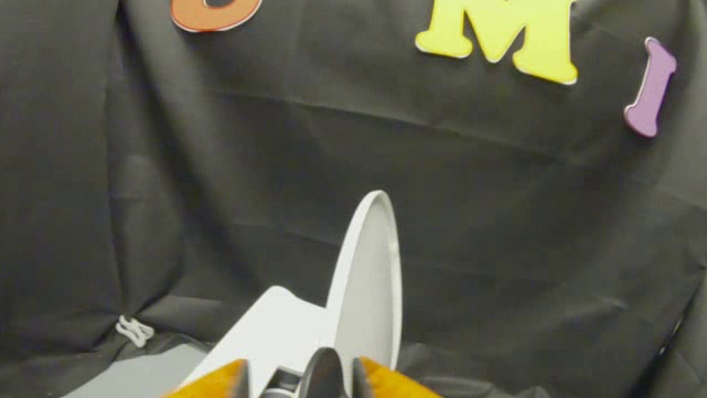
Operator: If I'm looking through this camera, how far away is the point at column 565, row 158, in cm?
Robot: 78 cm.
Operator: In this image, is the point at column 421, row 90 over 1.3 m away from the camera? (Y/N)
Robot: N.
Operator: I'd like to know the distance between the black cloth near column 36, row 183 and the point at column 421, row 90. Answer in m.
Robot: 1.02 m.
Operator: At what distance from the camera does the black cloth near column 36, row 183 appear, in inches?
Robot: 26 in.
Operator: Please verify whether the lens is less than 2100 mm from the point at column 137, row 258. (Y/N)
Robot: Y.
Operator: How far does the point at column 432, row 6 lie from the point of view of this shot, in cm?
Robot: 72 cm.
